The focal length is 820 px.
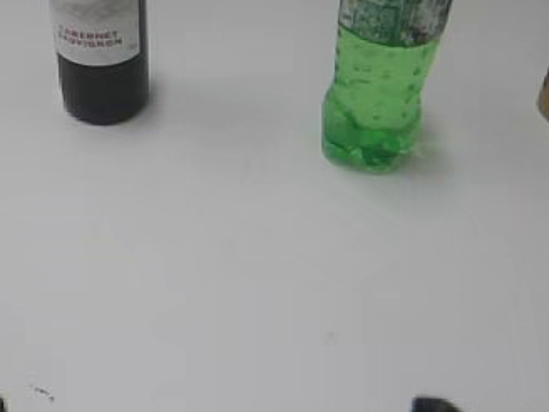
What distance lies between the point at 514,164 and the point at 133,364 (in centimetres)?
28.3

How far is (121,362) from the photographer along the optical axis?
1.334 feet

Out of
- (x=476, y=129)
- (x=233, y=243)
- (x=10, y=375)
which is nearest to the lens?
(x=10, y=375)

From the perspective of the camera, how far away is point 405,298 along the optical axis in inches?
17.93

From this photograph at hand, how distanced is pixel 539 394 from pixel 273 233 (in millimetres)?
164

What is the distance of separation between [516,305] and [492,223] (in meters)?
0.063

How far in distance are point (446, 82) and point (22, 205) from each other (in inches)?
12.30

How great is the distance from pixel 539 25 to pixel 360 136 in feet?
0.788

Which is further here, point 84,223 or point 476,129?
point 476,129

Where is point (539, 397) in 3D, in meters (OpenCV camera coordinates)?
(0.128, 0.094, 0.415)

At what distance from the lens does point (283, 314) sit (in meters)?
0.440

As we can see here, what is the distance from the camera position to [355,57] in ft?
1.571

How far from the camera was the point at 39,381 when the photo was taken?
39.4cm

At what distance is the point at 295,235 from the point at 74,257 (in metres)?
0.129

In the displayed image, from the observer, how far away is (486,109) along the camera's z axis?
0.588 metres

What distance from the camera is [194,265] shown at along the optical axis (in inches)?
18.08

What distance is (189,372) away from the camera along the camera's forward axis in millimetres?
407

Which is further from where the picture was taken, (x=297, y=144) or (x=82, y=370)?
(x=297, y=144)

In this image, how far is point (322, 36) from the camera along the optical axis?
64.3 cm

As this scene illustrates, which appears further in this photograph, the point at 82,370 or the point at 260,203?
the point at 260,203

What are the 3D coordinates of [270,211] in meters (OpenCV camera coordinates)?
(-0.003, 0.004, 0.496)

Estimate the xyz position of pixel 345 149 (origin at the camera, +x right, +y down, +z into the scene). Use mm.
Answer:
(44, -35, 523)

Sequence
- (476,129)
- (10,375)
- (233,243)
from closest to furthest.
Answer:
(10,375)
(233,243)
(476,129)
